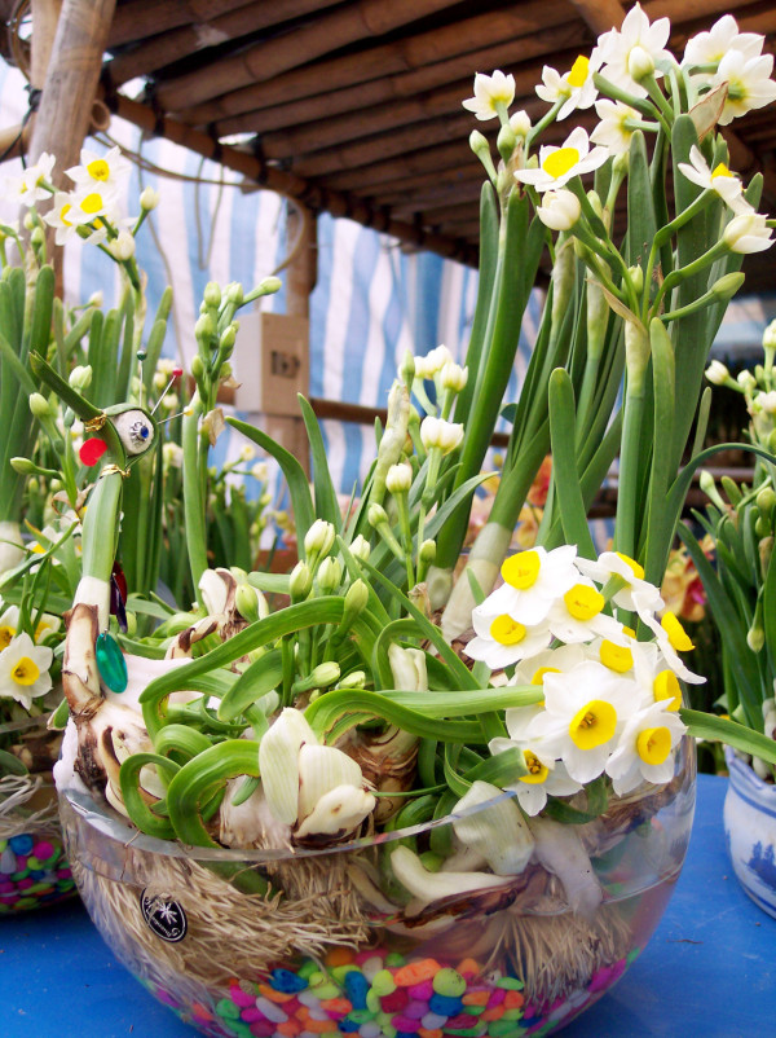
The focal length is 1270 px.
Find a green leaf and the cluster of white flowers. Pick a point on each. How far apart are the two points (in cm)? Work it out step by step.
Green leaf: pixel (568, 463), depth ~ 50.7 cm
Cluster of white flowers: pixel (585, 672), depth ~ 44.0 cm
Difference in the image plane ~ 7.5 cm
Depth difference = 50.7 - 44.0 = 6.7 cm
Total distance = sqrt(difference in the image plane**2 + depth difference**2) = sqrt(7.5**2 + 6.7**2) = 10.1 cm
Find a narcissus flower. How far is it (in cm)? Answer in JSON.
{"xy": [583, 717], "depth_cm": 43.2}
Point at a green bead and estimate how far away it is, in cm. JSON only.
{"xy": [111, 663], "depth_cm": 48.8}
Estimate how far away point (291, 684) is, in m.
0.468
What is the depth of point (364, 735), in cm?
48.0
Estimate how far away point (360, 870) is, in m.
0.442
